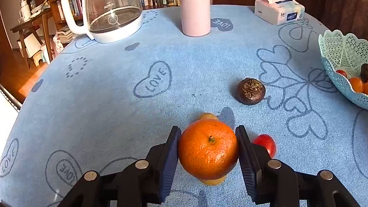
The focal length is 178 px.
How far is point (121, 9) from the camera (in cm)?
34.9
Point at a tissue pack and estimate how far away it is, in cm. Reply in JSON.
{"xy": [279, 10], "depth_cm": 39.6}
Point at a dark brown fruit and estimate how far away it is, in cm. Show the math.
Pixel: (250, 90)
Edge pixels: (236, 91), (265, 91)
Size in the image = 265 − 236 = 29 px
Real size ≈ 4.0 cm
Depth = focal length × real size ÷ size in the image = 178 × 4.0 ÷ 29 = 24.6 cm
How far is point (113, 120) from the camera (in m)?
0.21
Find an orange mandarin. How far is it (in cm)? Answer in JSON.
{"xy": [208, 148], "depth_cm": 9.4}
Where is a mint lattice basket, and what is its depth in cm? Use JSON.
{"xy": [351, 56], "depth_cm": 29.5}
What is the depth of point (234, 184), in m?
0.15
